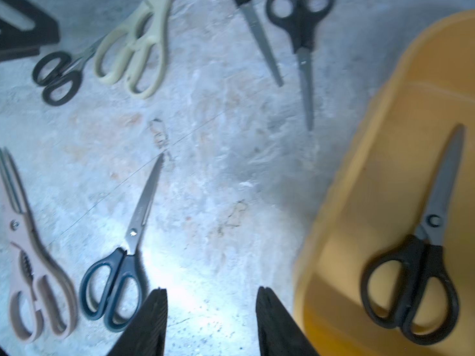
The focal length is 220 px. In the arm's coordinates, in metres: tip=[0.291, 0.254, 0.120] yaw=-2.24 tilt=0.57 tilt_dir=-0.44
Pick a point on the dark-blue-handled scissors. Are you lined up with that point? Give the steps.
Dark-blue-handled scissors: at (121, 260)
Spot straight below the gripper: (225, 244)
Gap right in the picture ≈ -0.107 m
Gap up in the picture ≈ -0.018 m
Picture right, in the arm's axes = (cos(yaw), sin(yaw)) = (cos(-2.24), sin(-2.24)) = (-0.620, -0.784)
Picture up, in the arm's axes = (-sin(yaw), cos(yaw)) = (0.784, -0.620)
Move = gap right · picture right + gap up · picture up = -0.107 · (-0.620, -0.784) + (-0.018) · (0.784, -0.620) = (0.052, 0.095) m
New position = tip + move = (0.291, 0.254) + (0.052, 0.095) = (0.343, 0.349) m
Distance to move = √(0.052² + 0.095²) = 0.108 m
Lined up (within 0.02 m)? 0.108 ≥ 0.02, so no
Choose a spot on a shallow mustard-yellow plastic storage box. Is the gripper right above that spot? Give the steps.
Shallow mustard-yellow plastic storage box: at (448, 85)
Spot straight below the gripper: (225, 244)
Gap right in the picture ≈ 0.185 m
Gap up in the picture ≈ 0.129 m
Picture right, in the arm's axes = (cos(yaw), sin(yaw)) = (cos(-2.24), sin(-2.24)) = (-0.620, -0.784)
Picture up, in the arm's axes = (-sin(yaw), cos(yaw)) = (0.784, -0.620)
Move = gap right · picture right + gap up · picture up = 0.185 · (-0.620, -0.784) + 0.129 · (0.784, -0.620) = (-0.014, -0.225) m
New position = tip + move = (0.291, 0.254) + (-0.014, -0.225) = (0.277, 0.029) m
Distance to move = √((-0.014)² + (-0.225)²) = 0.225 m
Lined up (within 0.02 m)? 0.225 ≥ 0.02, so no
